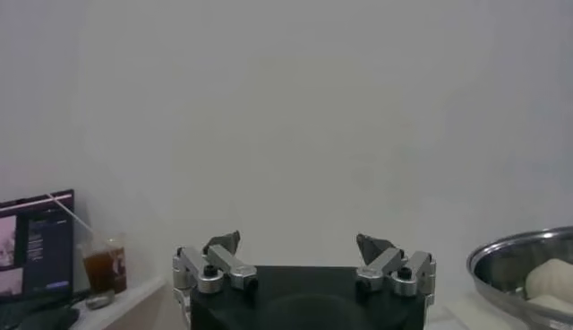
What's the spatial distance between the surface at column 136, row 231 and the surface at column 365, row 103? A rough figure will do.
64cm
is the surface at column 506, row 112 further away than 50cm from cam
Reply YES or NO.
YES
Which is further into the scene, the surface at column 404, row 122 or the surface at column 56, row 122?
The surface at column 56, row 122
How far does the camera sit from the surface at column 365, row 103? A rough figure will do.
68cm
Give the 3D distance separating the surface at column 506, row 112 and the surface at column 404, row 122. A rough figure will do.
22cm
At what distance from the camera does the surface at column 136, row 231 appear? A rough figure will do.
74cm
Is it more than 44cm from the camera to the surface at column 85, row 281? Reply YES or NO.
YES
